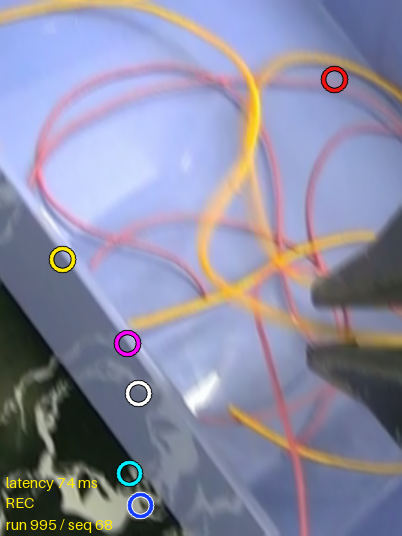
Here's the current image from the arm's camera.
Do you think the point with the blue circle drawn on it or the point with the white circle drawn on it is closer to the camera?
point with the white circle drawn on it
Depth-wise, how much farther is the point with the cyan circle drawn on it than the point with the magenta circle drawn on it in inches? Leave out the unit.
2.4
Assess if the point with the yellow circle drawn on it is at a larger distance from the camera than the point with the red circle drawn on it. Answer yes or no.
no
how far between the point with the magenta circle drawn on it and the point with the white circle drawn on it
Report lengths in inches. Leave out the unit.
0.8
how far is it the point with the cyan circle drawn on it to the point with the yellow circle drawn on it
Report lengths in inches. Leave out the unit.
3.3
